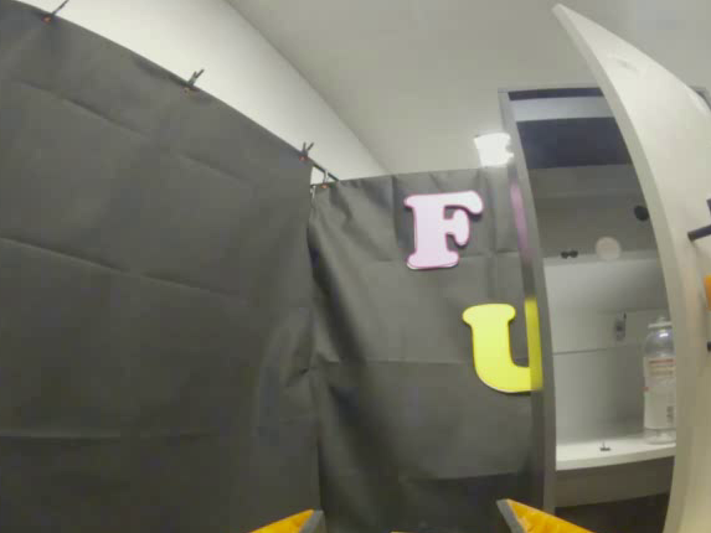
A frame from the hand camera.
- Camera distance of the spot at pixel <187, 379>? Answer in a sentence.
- The camera sees the spot at pixel <187, 379> at a depth of 32.7 inches.
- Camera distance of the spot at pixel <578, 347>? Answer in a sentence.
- The camera sees the spot at pixel <578, 347> at a depth of 26.4 inches.
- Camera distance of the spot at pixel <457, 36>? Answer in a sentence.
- The camera sees the spot at pixel <457, 36> at a depth of 80.9 inches.
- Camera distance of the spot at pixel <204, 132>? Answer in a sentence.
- The camera sees the spot at pixel <204, 132> at a depth of 42.8 inches.
